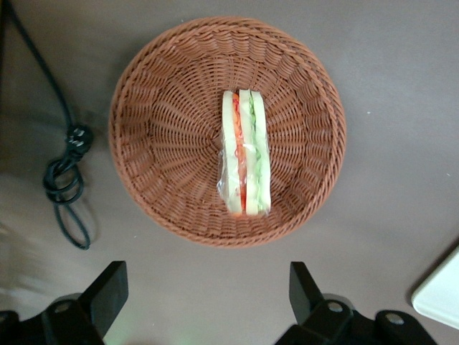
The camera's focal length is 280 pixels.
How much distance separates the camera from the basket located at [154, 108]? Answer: 37.6cm
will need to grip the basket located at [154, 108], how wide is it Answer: 28.8cm
